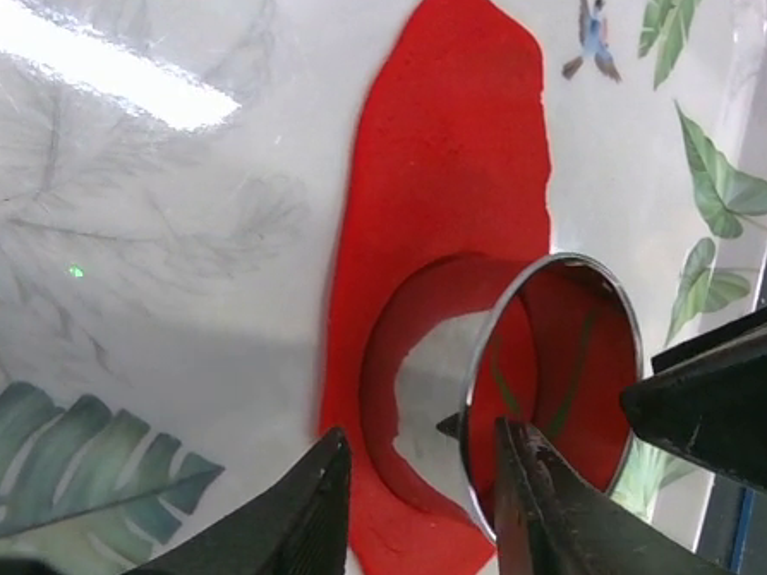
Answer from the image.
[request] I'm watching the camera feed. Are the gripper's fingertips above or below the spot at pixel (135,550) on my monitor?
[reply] above
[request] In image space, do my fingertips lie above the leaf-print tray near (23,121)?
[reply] no
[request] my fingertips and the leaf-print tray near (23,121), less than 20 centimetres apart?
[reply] yes
